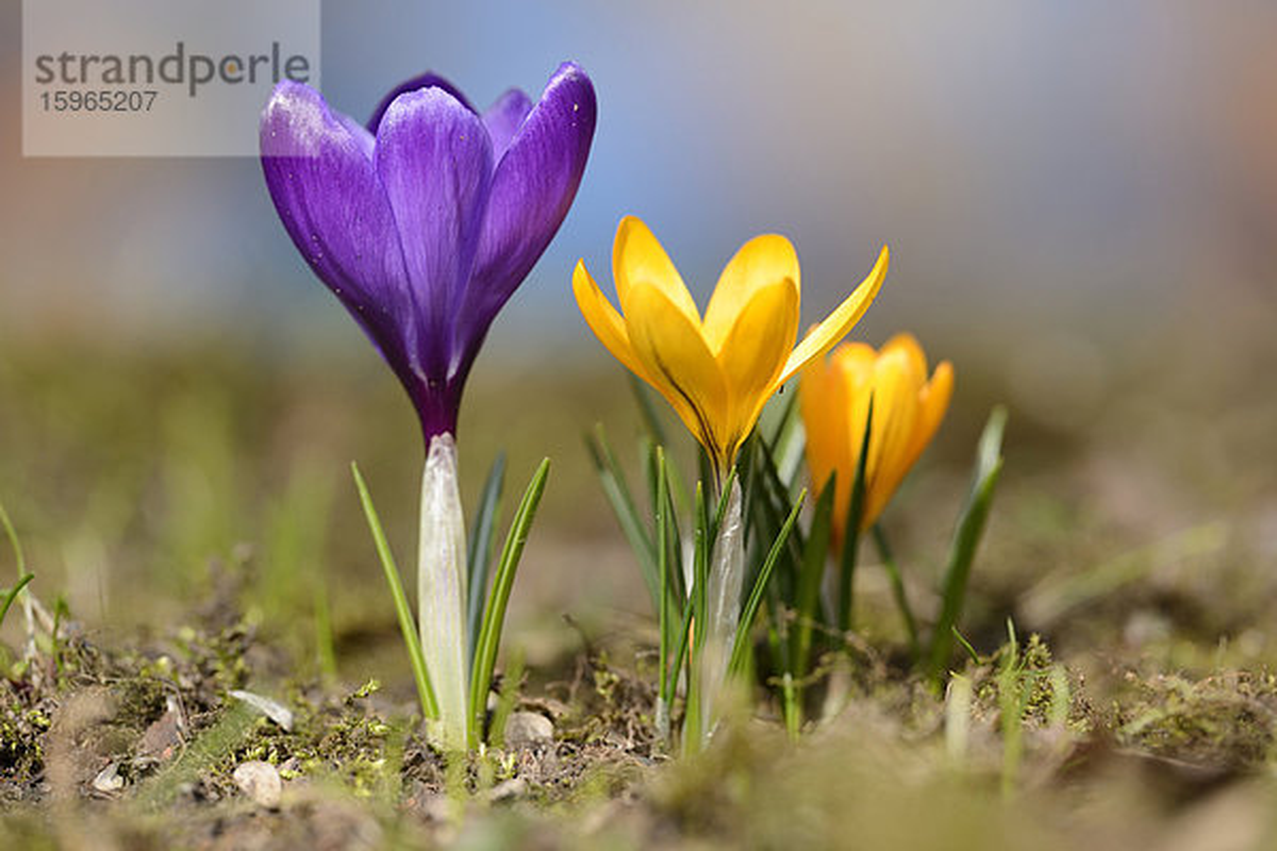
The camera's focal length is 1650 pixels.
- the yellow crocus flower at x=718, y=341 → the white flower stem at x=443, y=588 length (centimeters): 5.5
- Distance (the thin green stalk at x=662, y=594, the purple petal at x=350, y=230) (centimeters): 7.0
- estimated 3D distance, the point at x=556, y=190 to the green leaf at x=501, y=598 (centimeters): 6.1
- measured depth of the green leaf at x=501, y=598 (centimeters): 24.4
